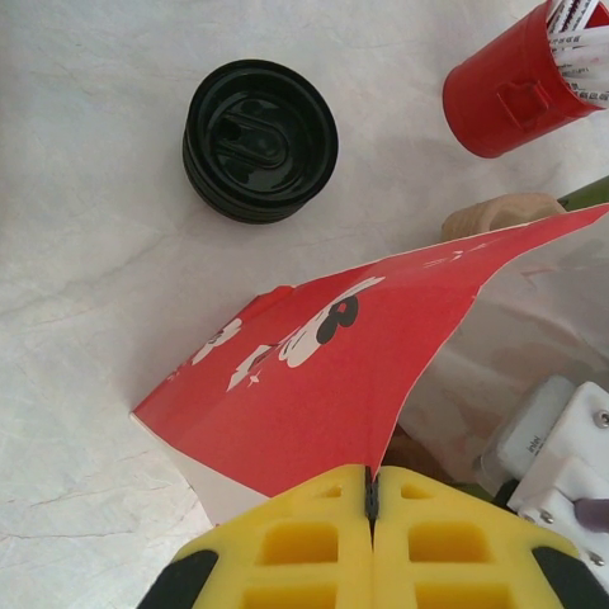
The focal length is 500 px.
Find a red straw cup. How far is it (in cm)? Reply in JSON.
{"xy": [506, 95], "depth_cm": 38.9}
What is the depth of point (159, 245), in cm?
31.2
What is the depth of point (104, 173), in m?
0.300
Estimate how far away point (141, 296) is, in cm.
30.4
